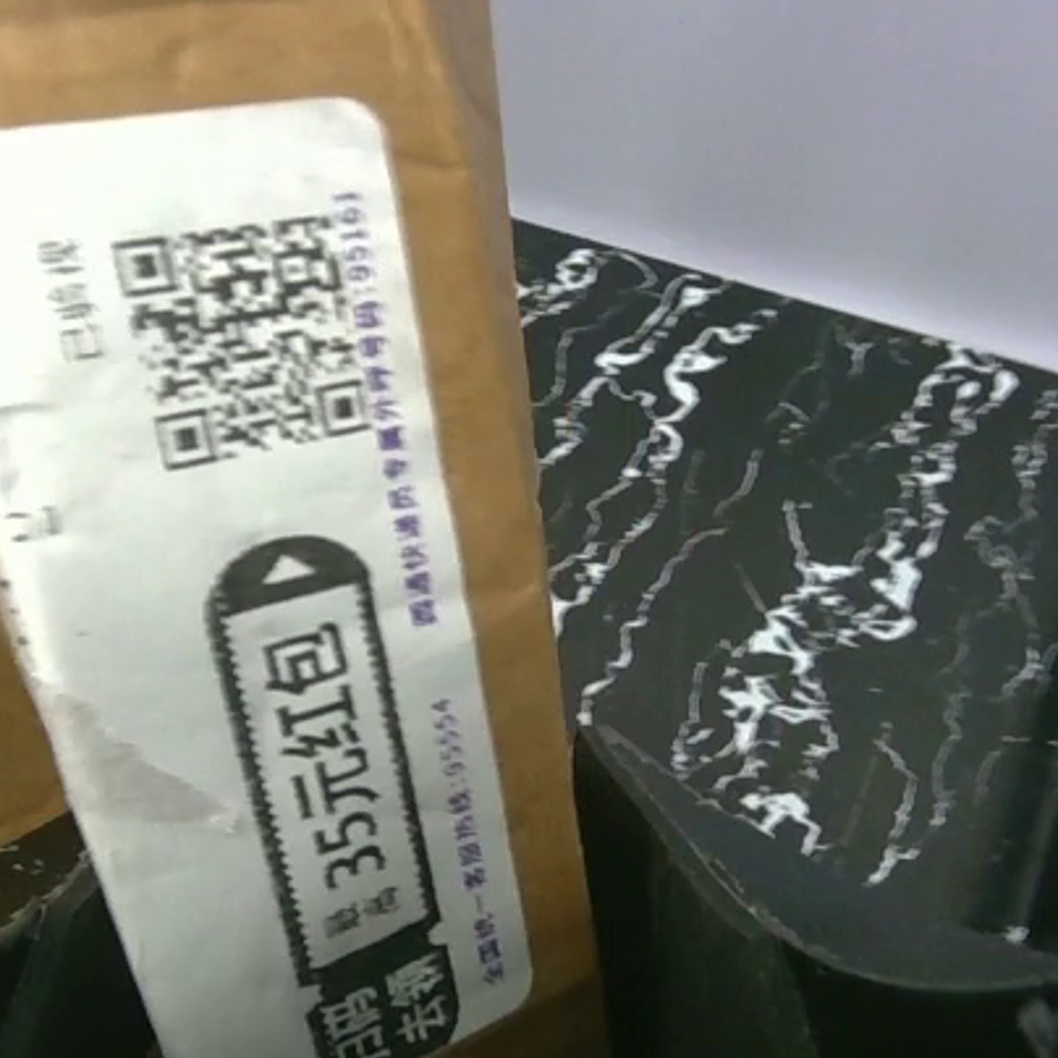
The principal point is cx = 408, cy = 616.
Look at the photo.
(1) Express the location of the white label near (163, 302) relative to the camera as a 3D vector in centimetres, with the axes being x right, y down, z forward.
Solution: (-1.7, -2.2, 7.0)
(2) Give three numbers, x, y, z, in centimetres: the position of the small QR code relative to the camera, with axes x right, y down, z forward.
Solution: (-1.2, -2.2, 7.3)
